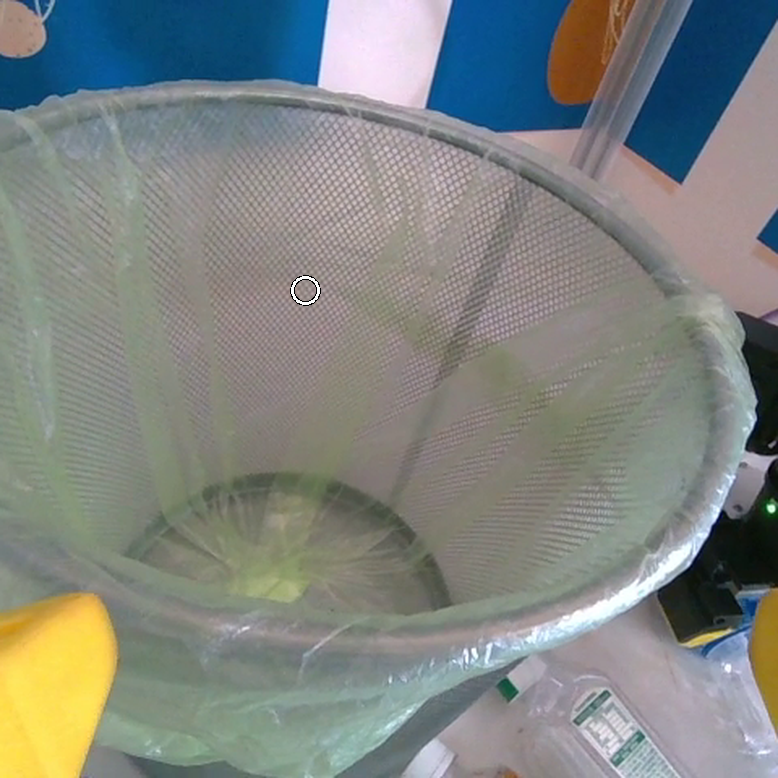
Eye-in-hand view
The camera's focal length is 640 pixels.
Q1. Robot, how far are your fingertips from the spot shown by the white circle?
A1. Approx. 28.5 cm

